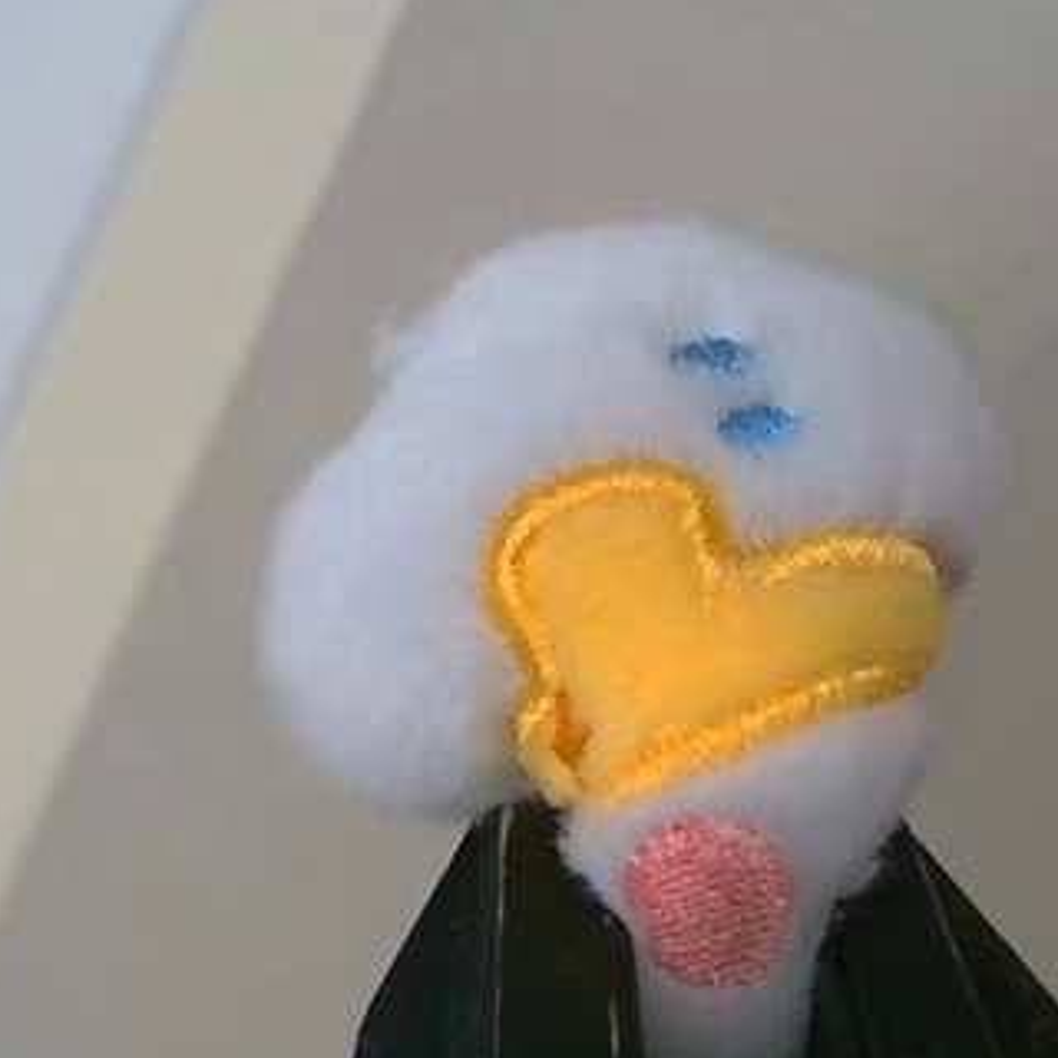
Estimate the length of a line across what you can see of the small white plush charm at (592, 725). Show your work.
True size ≈ 4.2 cm
Edges: (266, 620), (896, 823)
Apparent size = √((896 − 266)² + (823 − 620)²) = 662 px
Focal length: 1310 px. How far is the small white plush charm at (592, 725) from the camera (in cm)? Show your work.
Depth = focal length × true size / apparent size = 1310 × 4.2 / 662 = 8.3 cm
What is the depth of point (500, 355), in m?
0.085
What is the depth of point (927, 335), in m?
0.090
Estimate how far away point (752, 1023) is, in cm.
6.8
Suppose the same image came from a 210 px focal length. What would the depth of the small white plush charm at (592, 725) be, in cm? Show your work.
Depth = focal length × true size / apparent size = 210 × 4.2 / 662 = 1.3 cm
